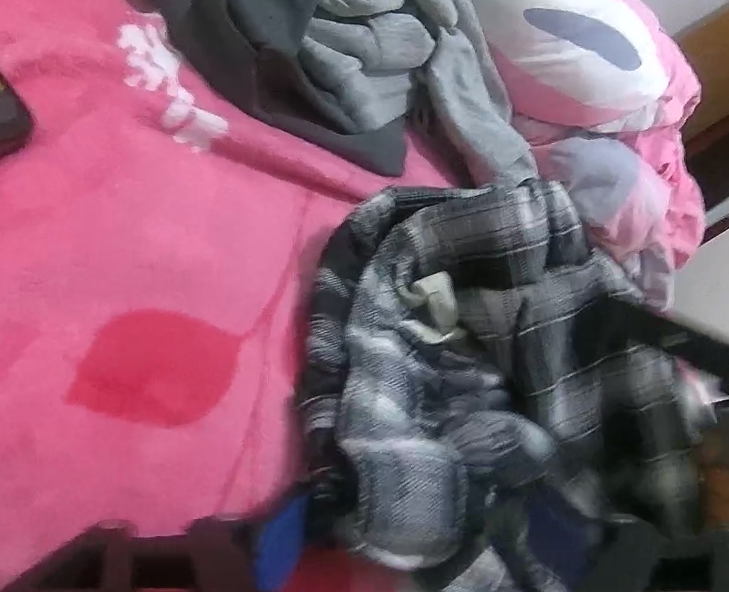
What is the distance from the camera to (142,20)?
23.0 centimetres

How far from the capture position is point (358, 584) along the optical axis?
0.15 meters

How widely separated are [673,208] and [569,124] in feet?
1.98

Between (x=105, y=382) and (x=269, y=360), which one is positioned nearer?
(x=105, y=382)

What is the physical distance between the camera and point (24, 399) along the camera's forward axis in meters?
0.11

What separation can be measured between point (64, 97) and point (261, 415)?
0.467 feet

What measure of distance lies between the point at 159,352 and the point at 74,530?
2.39 inches

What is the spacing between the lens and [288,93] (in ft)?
0.91

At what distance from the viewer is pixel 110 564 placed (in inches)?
2.96

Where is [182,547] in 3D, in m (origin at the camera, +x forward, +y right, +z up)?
(0.084, -0.034, -0.044)

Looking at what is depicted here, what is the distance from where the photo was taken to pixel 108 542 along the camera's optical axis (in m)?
0.08

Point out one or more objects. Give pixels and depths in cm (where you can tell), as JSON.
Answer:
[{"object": "pink blanket", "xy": [60, 280], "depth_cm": 13.8}, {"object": "pink-and-white duvet", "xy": [585, 54], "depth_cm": 57.6}, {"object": "crumpled black-and-white plaid garment", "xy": [472, 367]}]

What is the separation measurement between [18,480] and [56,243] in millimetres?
72

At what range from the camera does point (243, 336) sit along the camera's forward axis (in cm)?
17.9

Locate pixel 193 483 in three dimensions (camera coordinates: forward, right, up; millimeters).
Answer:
(136, -49, -51)

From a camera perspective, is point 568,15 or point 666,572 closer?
point 666,572

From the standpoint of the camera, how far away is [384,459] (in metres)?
0.14

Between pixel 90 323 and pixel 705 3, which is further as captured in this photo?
pixel 705 3
